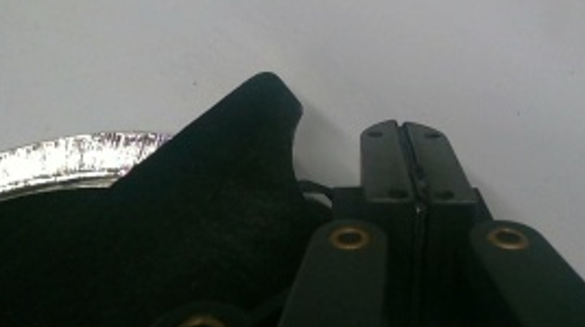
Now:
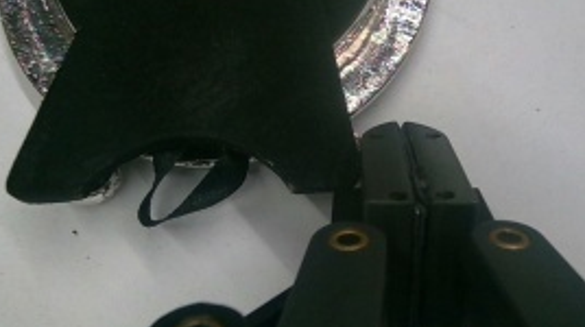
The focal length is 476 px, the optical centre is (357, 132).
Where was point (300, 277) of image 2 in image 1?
on the gripper
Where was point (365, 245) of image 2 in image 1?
on the gripper
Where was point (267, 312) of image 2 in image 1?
on the gripper
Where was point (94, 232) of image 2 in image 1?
out of view
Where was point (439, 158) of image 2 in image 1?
on the gripper
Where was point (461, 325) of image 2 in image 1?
on the gripper
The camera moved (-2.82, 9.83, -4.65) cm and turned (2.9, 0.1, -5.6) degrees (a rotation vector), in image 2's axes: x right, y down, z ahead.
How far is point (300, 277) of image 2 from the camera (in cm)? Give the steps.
In image 1: it moves with the camera, so can't triangulate
Depth ≈ 6.2 cm
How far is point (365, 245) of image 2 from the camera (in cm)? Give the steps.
In image 1: it moves with the camera, so can't triangulate
Depth ≈ 6.9 cm
